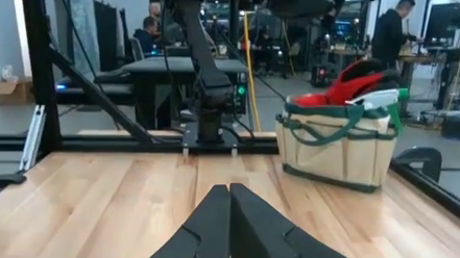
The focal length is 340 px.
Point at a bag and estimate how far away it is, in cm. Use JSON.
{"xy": [337, 138], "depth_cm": 55.4}
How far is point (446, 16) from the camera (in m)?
4.16
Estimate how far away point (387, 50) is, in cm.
434.6
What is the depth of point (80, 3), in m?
5.14
